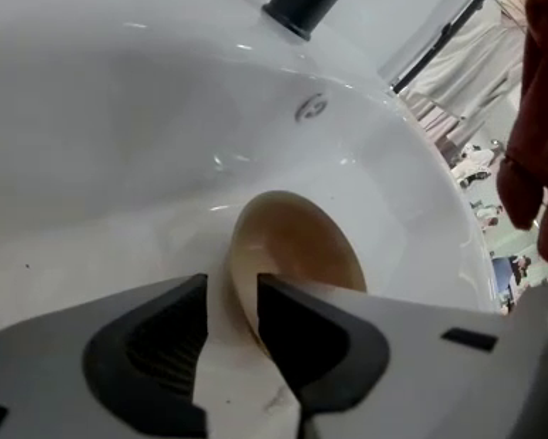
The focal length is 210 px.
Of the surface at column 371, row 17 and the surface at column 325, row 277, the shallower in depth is the surface at column 325, row 277.
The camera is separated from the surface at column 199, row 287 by 0.095 metres.
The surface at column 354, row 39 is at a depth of 0.297 metres.
